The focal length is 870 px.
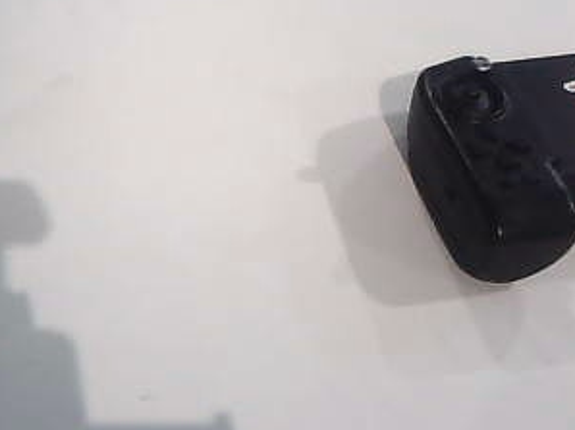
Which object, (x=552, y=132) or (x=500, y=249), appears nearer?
(x=500, y=249)

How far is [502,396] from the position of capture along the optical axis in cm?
34.9

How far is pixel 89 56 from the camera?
0.45m

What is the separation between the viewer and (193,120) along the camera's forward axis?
16.83 inches

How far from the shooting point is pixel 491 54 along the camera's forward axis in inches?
18.99

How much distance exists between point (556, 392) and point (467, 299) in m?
0.05

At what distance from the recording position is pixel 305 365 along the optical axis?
13.67 inches

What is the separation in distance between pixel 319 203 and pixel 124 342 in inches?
4.39

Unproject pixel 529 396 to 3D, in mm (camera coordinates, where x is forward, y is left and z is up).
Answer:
(350, -90, -67)

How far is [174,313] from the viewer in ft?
1.17

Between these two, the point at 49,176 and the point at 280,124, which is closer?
the point at 49,176

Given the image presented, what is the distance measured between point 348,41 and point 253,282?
6.73 inches

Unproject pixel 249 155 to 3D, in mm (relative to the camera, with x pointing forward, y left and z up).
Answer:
(416, 18, 28)

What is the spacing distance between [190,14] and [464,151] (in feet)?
0.61

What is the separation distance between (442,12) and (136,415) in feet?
0.97

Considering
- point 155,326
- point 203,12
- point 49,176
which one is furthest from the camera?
point 203,12

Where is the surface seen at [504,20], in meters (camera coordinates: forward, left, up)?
(0.503, -0.121, 0.110)

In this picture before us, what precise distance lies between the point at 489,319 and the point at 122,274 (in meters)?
0.15

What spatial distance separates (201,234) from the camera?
382 millimetres

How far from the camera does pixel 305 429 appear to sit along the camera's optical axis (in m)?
0.33

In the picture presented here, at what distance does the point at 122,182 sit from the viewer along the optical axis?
39.6cm

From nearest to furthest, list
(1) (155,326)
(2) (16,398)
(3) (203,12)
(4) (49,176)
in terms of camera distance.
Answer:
1. (2) (16,398)
2. (1) (155,326)
3. (4) (49,176)
4. (3) (203,12)

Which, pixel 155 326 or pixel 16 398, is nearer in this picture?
pixel 16 398
